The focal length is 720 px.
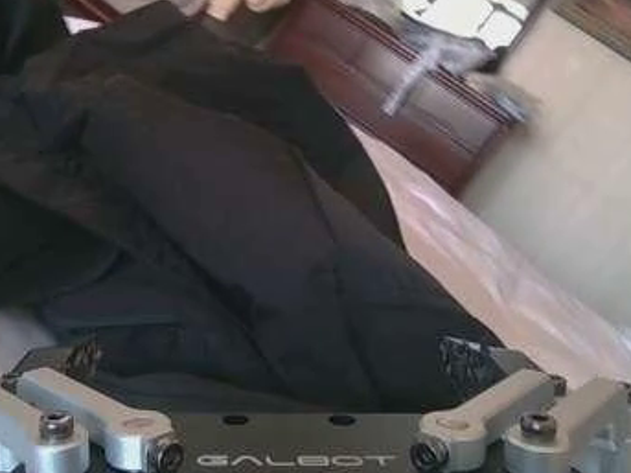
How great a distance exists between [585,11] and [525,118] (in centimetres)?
73.8

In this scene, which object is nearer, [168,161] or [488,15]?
[168,161]

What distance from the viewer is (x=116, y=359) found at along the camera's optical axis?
1.270 ft

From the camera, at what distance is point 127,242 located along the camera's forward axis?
0.376 metres

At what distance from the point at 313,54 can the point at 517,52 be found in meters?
1.031

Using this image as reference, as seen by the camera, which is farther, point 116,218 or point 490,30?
point 490,30

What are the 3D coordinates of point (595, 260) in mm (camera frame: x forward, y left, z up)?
(3658, -1340, -108)

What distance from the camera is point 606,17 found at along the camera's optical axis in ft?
11.425

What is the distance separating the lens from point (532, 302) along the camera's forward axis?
1.329 m

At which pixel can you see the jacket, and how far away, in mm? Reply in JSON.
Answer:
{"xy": [118, 162], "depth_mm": 385}

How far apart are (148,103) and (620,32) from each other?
11.654 feet

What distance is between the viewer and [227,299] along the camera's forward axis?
380 mm

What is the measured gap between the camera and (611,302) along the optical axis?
3660mm

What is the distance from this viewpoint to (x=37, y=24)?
495 mm

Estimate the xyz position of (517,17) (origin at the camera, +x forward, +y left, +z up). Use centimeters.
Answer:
(355.1, -97.6, 106.8)

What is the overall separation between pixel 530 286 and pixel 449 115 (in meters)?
1.889

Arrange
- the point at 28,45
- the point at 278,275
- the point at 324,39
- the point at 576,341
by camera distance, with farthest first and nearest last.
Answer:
the point at 324,39, the point at 576,341, the point at 28,45, the point at 278,275

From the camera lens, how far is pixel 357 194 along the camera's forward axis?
54.2 cm
